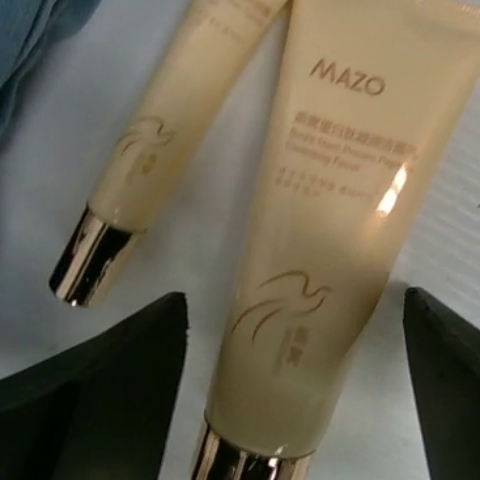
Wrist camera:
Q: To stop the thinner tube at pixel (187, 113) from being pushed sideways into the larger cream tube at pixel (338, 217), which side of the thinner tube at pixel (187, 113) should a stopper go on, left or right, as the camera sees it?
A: Right.
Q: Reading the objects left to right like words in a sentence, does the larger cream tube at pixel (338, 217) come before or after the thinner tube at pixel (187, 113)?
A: After.
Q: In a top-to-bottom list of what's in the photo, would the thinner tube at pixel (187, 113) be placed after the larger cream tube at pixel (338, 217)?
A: No.
